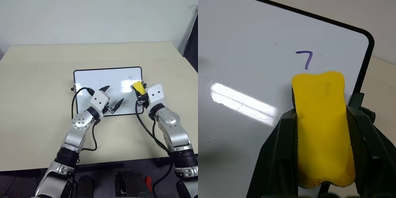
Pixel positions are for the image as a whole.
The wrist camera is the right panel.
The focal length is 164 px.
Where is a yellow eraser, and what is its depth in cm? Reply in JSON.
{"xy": [321, 132], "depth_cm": 9.0}
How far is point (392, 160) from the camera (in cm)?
6.2
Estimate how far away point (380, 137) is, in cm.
7.1
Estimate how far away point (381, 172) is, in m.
0.063
